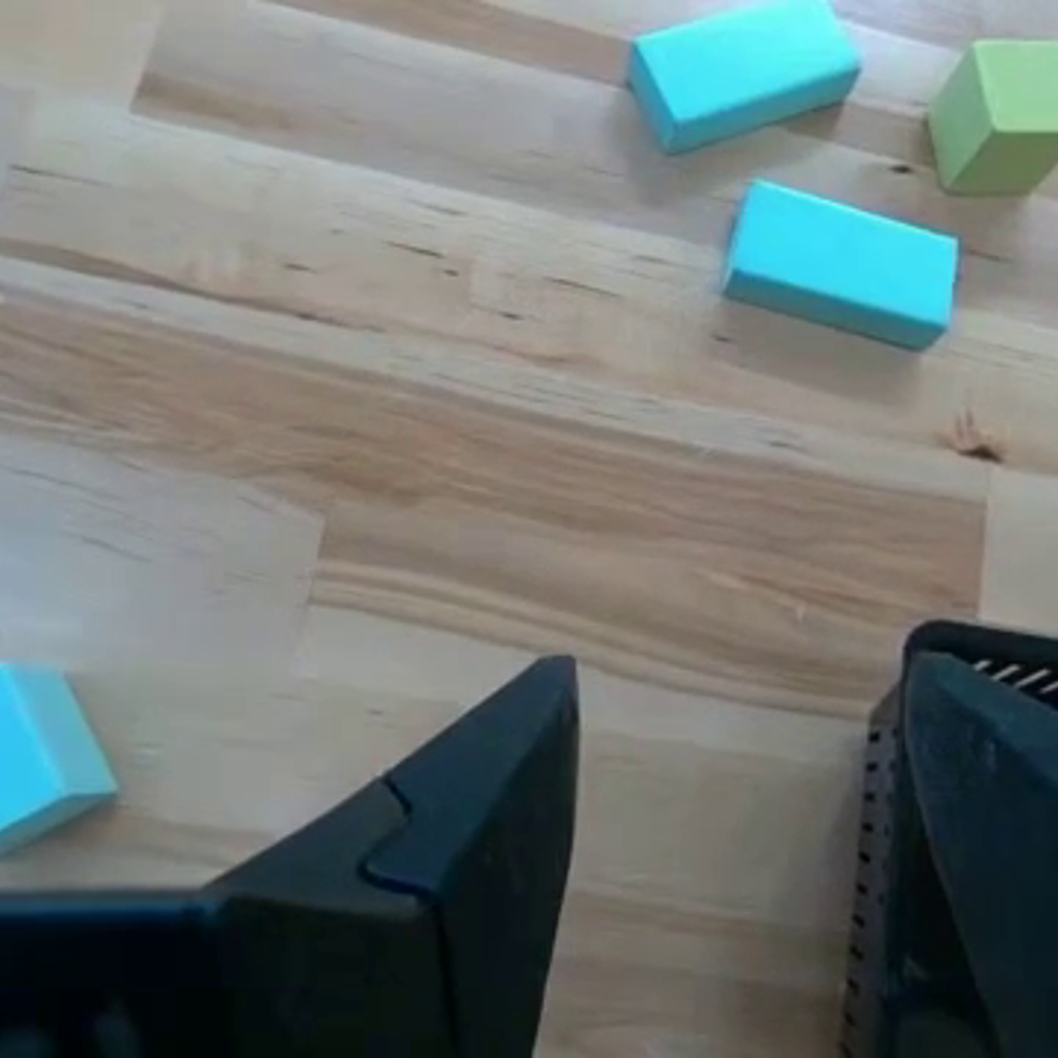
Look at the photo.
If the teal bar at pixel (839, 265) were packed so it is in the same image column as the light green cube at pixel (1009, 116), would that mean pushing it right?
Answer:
Yes.
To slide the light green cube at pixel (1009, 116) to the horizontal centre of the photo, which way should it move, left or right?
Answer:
Left.
